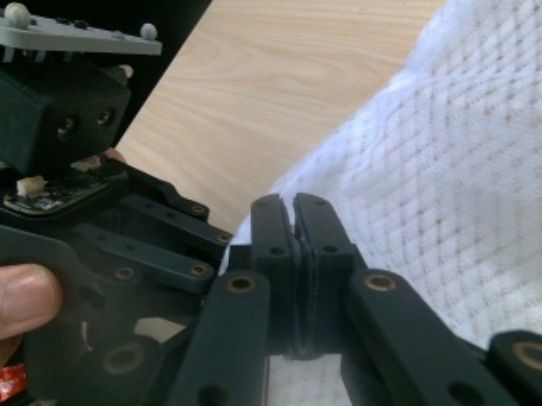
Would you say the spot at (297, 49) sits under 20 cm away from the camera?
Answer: No.
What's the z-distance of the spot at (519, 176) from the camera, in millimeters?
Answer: ~136 mm.
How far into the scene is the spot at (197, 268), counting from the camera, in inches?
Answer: ~4.1 in.
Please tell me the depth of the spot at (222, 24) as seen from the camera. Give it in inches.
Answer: ~13.8 in.
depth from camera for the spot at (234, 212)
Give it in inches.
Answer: ~9.5 in.
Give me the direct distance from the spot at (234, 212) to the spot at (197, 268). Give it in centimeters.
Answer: ~13.7 cm.
